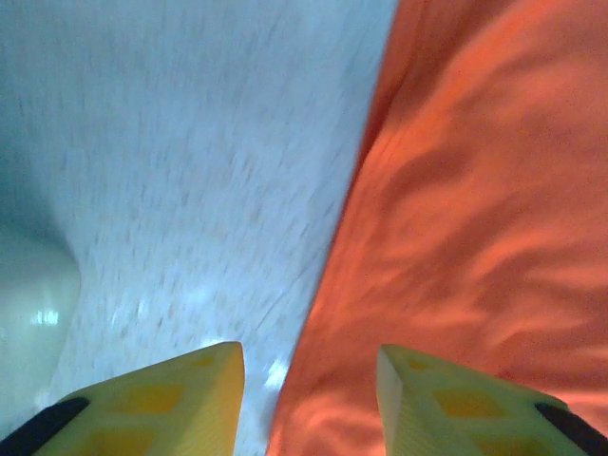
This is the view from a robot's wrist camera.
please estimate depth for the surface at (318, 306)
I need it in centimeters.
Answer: About 23.5 cm.
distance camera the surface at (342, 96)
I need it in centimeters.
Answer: Depth: 22.7 cm.
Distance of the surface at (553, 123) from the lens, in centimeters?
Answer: Roughly 21.8 cm from the viewpoint.
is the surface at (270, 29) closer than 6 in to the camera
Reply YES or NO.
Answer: NO.
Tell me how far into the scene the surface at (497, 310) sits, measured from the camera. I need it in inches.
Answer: Depth: 8.8 in.
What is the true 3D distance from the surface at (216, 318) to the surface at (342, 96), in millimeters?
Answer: Estimated: 163 mm.
